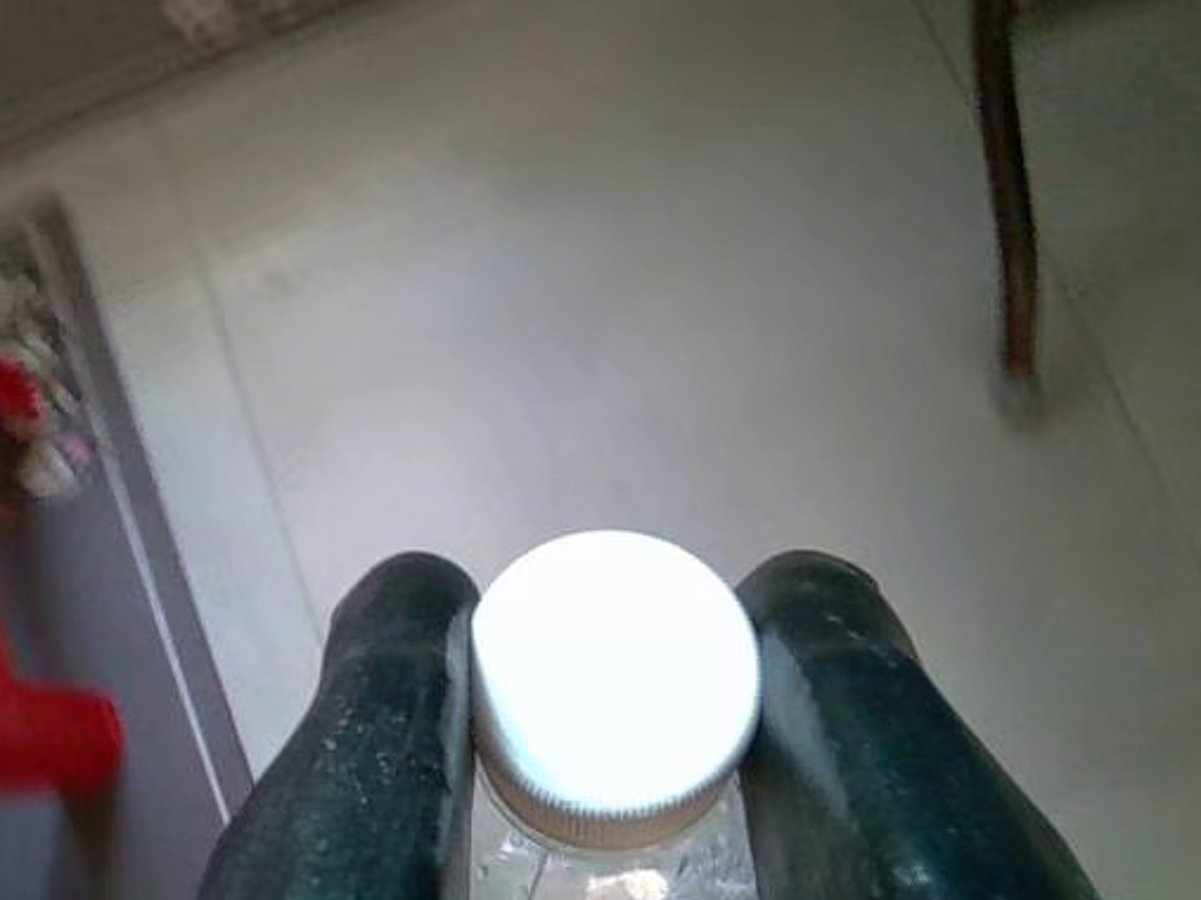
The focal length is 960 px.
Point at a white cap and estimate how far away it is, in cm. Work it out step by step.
Position in the image: (614, 695)
Endpoints: (612, 531), (620, 848)
Span in pixels = √((620 − 612)² + (848 − 531)²) = 317 px
True span ≈ 3.0 cm
Distance from the camera = focal length × true span / span in pixels = 960 × 3.0 / 317 = 9.1 cm
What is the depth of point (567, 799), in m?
0.08
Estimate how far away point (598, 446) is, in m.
0.73
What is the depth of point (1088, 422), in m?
0.67
